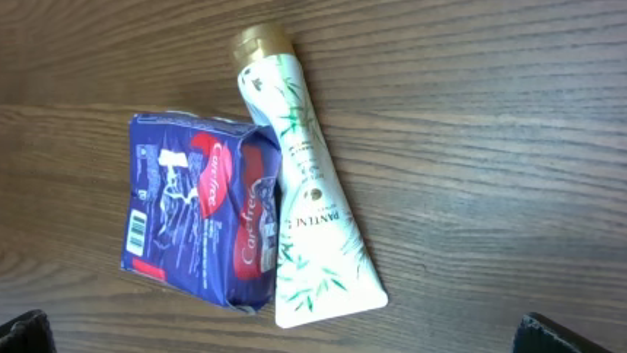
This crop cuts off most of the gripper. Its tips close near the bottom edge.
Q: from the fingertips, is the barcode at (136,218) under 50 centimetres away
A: yes
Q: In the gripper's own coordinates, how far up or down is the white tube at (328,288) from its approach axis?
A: down: 13.5 centimetres
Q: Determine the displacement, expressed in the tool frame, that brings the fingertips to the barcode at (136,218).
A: left: 11.1 centimetres, down: 11.5 centimetres and forward: 23.7 centimetres
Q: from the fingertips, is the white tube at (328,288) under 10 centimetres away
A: no
